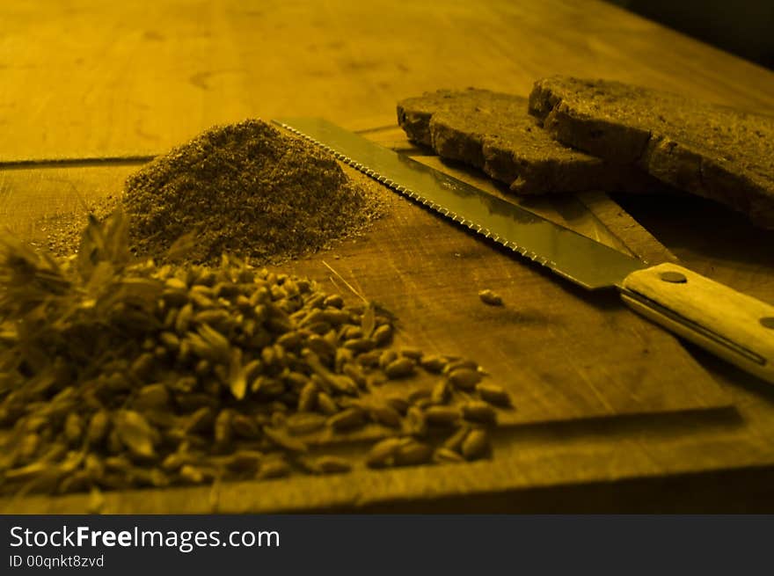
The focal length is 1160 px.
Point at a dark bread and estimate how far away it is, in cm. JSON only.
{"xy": [508, 144], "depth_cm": 41.5}
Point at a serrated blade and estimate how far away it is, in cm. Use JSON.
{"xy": [474, 207], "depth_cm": 40.1}
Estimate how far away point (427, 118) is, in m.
0.448
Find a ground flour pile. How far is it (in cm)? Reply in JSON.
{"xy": [244, 197], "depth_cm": 38.1}
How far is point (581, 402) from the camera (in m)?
0.321
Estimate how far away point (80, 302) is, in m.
0.313
